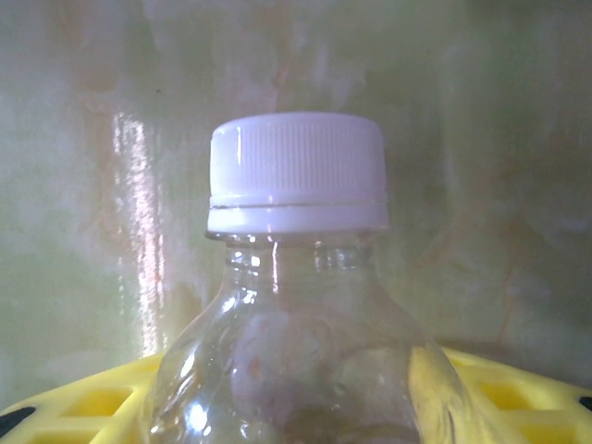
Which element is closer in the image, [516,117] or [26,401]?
[26,401]

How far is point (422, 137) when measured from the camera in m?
0.091

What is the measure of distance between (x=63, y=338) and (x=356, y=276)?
0.276 ft

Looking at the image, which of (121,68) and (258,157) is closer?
(258,157)

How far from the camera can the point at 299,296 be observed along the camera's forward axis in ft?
0.254

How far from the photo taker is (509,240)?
0.092 meters

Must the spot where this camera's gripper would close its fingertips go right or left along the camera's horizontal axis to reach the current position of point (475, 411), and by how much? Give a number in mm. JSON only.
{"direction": "right", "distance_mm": 29}

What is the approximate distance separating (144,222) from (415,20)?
0.288 feet

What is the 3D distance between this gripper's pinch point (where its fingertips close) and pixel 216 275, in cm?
3.3

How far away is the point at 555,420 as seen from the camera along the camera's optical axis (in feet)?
0.188

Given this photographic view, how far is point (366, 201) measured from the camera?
0.249 ft

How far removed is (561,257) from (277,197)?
0.247ft

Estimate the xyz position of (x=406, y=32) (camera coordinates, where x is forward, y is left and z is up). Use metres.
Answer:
(0.090, -0.027, 0.048)

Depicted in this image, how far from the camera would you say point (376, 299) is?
87 millimetres

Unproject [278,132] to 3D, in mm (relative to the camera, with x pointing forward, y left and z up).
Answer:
(72, 4, 18)

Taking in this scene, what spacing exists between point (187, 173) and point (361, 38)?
57mm

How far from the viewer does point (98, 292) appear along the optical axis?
9.9 cm

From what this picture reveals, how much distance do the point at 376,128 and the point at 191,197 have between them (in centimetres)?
5.1

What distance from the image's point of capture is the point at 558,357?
0.304ft

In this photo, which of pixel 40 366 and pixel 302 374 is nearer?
pixel 302 374

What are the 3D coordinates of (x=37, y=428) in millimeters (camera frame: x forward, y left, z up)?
(58, 42, -34)

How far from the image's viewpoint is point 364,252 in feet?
0.298

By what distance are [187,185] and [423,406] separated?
0.075m

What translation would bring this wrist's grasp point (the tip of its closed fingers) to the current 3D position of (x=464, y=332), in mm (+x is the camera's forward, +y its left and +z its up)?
(1, -42, 8)
